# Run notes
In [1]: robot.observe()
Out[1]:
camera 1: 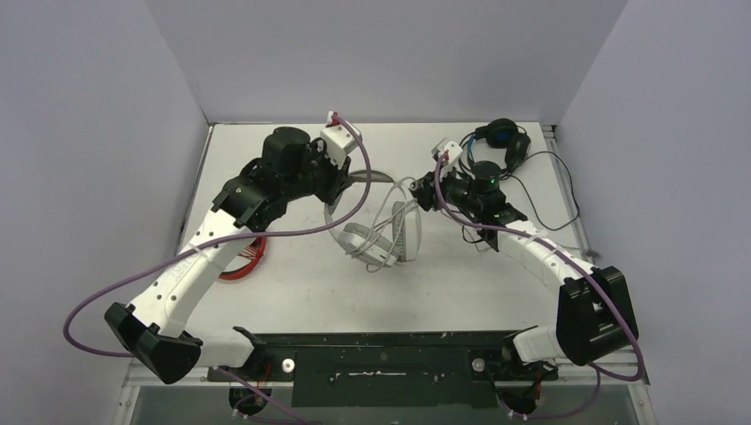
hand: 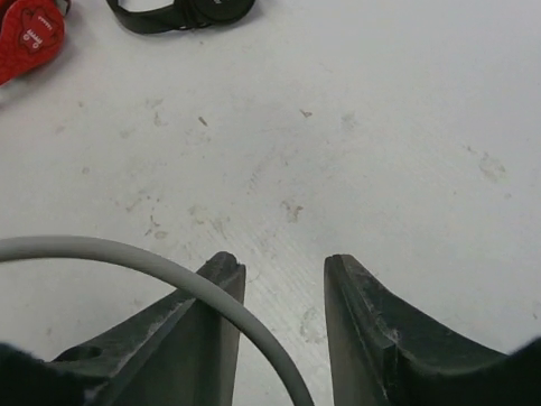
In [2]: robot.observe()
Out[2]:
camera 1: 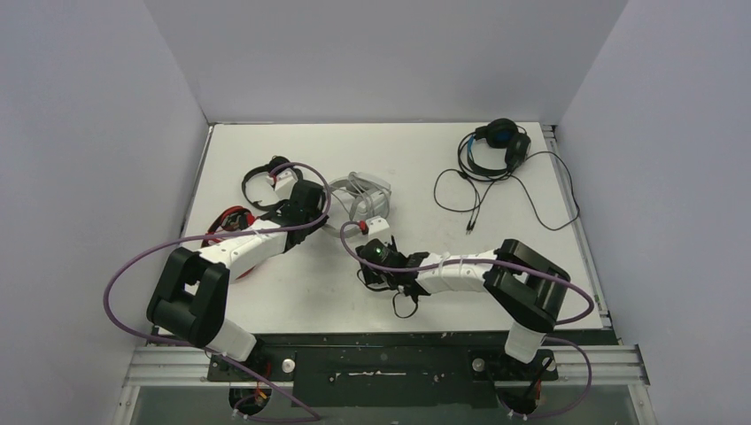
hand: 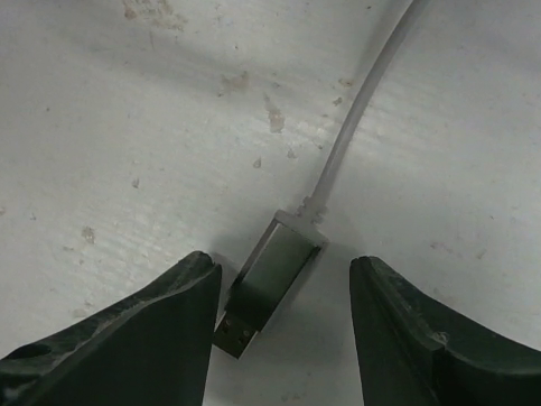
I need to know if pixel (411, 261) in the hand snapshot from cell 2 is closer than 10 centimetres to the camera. nope
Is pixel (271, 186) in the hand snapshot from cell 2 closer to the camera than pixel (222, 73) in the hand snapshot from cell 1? yep
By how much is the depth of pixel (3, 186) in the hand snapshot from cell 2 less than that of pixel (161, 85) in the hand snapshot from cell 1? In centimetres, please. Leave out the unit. 30.3
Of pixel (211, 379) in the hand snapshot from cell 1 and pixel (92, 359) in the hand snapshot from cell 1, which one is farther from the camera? pixel (211, 379) in the hand snapshot from cell 1
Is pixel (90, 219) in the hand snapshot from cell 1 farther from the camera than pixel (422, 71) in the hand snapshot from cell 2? yep
